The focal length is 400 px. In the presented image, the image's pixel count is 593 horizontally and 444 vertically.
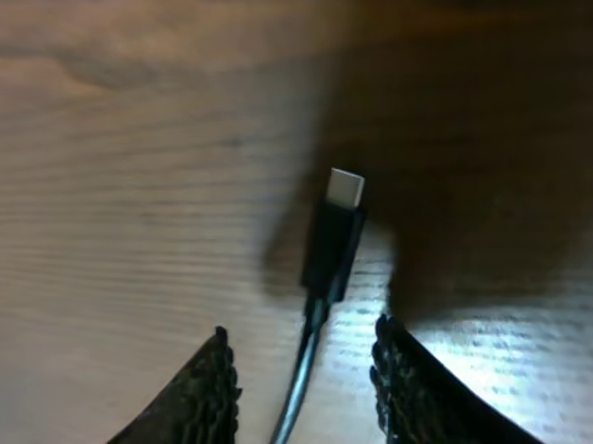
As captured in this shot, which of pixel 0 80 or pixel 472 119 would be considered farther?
pixel 0 80

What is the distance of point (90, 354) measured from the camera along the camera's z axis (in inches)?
5.96

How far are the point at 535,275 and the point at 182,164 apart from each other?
0.277 feet

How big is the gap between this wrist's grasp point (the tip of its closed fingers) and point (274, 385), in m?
0.031

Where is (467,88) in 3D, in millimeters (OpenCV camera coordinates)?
(31, -24, 73)

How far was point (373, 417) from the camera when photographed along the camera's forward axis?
0.083 meters

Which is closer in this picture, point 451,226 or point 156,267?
point 451,226

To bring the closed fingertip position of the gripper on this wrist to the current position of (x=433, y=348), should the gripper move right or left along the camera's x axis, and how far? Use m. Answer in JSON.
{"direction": "right", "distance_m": 0.034}

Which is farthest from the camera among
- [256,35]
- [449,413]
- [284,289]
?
[284,289]

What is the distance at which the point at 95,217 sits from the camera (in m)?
0.121

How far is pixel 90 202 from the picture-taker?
4.70 inches

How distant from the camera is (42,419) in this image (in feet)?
0.622

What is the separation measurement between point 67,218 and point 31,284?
0.137 ft

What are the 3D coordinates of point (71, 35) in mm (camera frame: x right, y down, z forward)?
(-57, -47, 99)

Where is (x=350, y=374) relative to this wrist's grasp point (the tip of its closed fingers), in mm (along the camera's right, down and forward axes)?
(16, 7, 14)

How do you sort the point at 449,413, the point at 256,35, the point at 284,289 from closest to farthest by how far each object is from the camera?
the point at 449,413 < the point at 256,35 < the point at 284,289

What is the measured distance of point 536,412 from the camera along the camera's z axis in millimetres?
93

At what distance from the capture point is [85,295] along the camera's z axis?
0.138m

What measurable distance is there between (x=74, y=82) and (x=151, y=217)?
0.041 meters

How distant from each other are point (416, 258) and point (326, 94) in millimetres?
41

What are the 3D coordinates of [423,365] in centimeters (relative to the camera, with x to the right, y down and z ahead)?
(2.3, 2.6, 7.2)

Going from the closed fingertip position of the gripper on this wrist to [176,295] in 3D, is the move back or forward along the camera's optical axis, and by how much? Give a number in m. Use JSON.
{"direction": "forward", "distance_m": 0.027}

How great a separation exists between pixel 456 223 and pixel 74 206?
4.30 inches

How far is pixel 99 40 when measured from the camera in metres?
0.097

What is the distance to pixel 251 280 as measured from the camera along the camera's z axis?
109 mm

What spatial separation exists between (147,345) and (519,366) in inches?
4.40
